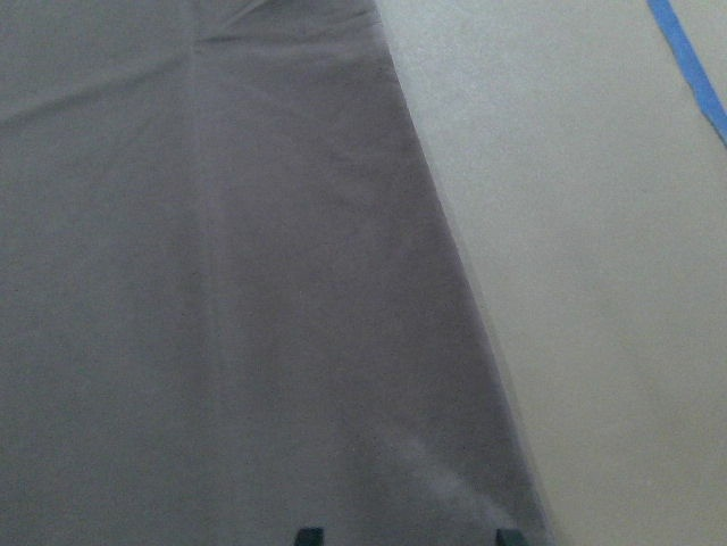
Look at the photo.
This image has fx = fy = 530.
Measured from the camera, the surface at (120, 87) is 31.0 cm away.
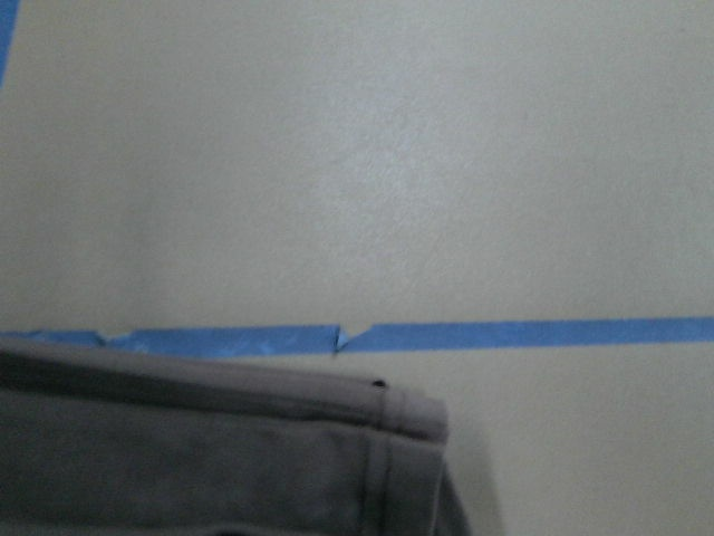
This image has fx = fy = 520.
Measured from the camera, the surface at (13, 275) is 16.8 cm away.
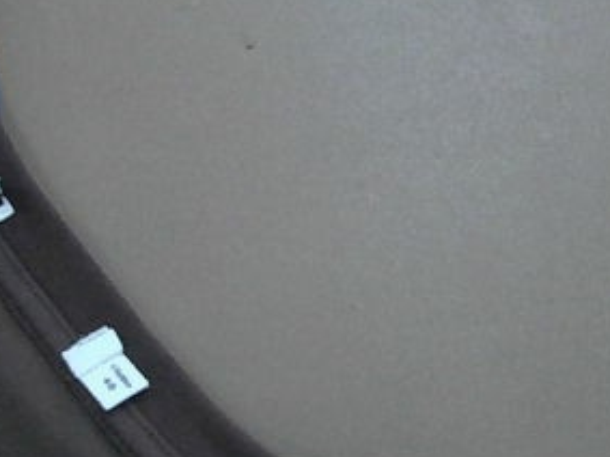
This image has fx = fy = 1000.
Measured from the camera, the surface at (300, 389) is 23.3 cm away.
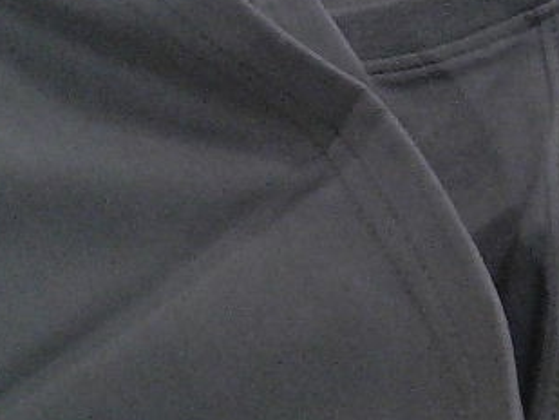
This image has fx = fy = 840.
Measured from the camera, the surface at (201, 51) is 20.5 cm away.
